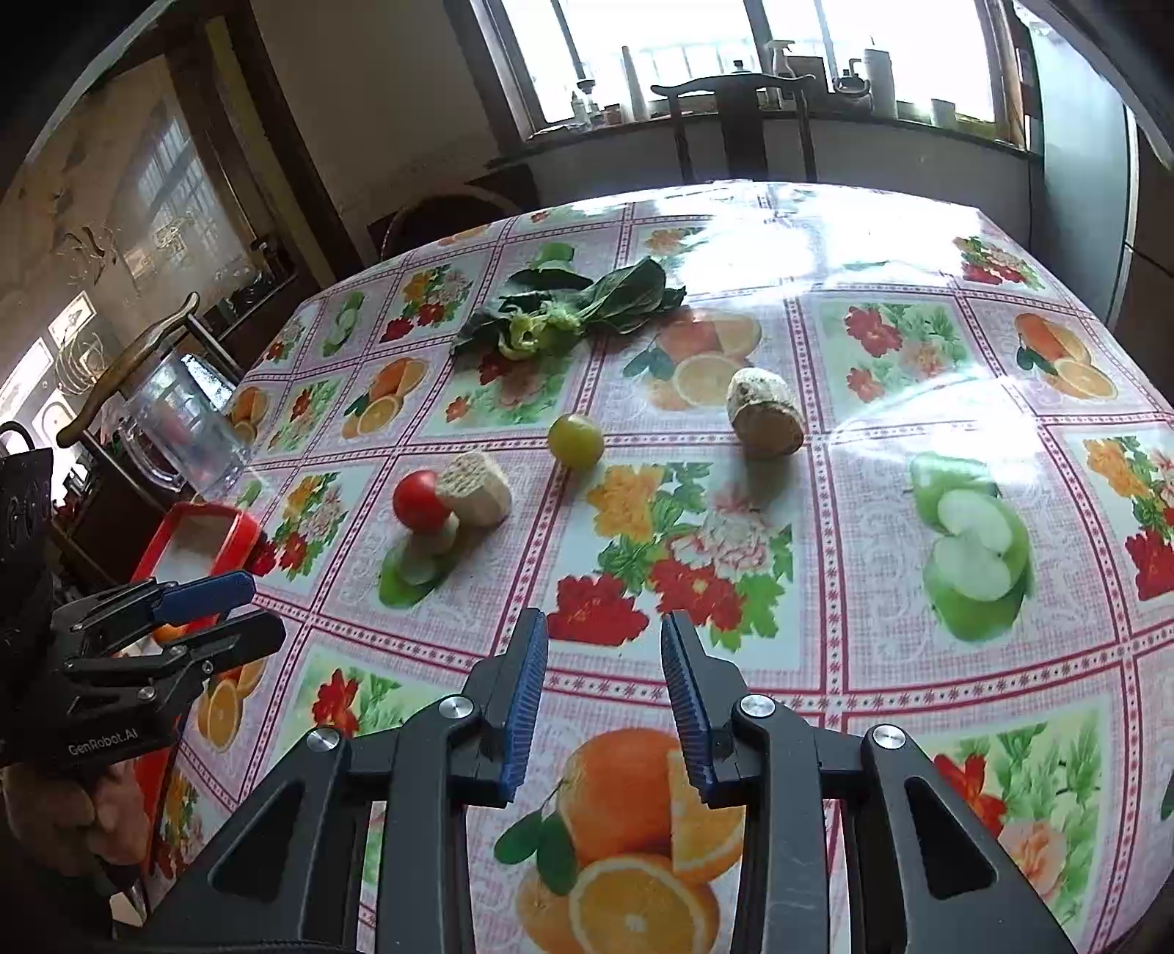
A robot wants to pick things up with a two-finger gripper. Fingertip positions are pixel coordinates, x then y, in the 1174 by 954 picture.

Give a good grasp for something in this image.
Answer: [[536, 491], [627, 424]]

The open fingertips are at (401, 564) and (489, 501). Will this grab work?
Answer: No

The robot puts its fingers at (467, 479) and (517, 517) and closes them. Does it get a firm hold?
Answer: Yes

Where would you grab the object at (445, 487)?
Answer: [[438, 535], [527, 472]]

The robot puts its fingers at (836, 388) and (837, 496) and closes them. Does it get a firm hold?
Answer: No

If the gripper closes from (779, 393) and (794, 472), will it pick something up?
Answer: Yes

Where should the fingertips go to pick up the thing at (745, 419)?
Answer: [[706, 428], [825, 432]]

